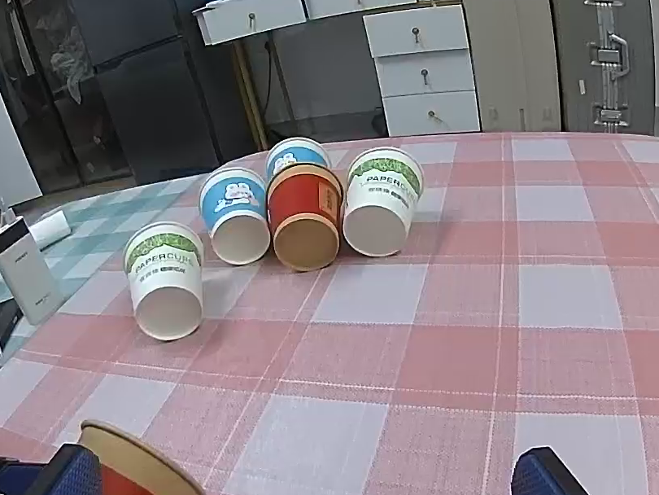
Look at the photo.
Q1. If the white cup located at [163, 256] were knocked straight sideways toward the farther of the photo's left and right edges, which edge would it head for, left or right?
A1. right

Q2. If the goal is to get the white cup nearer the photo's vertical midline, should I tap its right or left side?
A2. left

